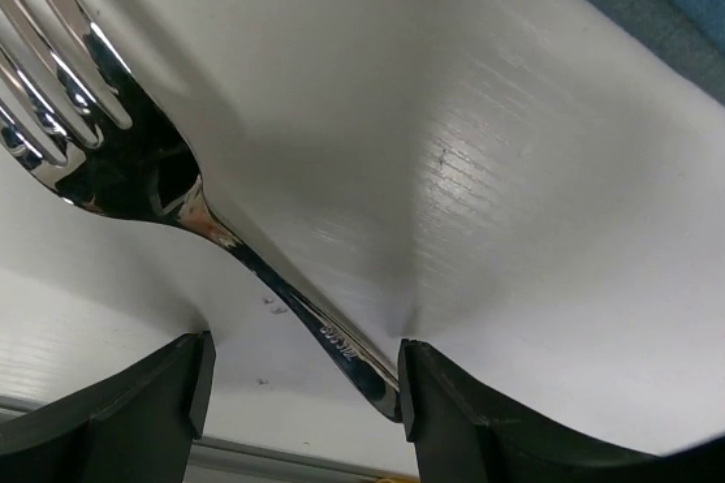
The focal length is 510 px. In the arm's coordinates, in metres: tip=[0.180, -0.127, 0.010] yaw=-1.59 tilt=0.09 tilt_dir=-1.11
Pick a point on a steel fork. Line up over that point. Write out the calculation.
Steel fork: at (141, 169)
Going straight down, the gripper lands at: (301, 336)
Gap right in the image ≈ -0.026 m
Gap up in the image ≈ 0.072 m
Image right, in the arm's axes = (cos(yaw), sin(yaw)) = (cos(-1.59), sin(-1.59)) = (-0.019, -1.000)
Image up, in the arm's axes = (-sin(yaw), cos(yaw)) = (1.000, -0.019)
Move = gap right × image right + gap up × image up = -0.026 × (-0.019, -1.000) + 0.072 × (1.000, -0.019) = (0.072, 0.025) m
Goal = tip + move = (0.180, -0.127) + (0.072, 0.025) = (0.252, -0.102) m
Length of the move = √(0.072² + 0.025²) = 0.076 m
Already lined up (within 0.02 m)? 0.076 ≥ 0.02, so no
